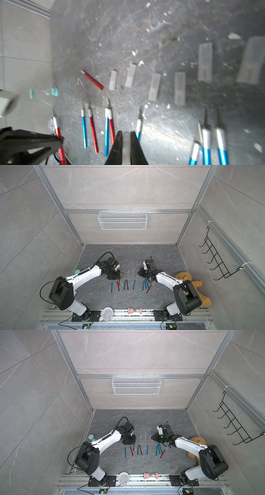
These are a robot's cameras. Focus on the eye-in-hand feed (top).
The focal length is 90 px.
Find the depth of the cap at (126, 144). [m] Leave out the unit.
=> 0.076
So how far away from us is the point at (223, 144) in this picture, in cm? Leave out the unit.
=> 10.2
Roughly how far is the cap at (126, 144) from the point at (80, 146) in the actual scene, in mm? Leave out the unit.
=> 347
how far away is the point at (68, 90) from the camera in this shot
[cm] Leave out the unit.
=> 38.0
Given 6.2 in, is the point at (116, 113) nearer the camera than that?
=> nope
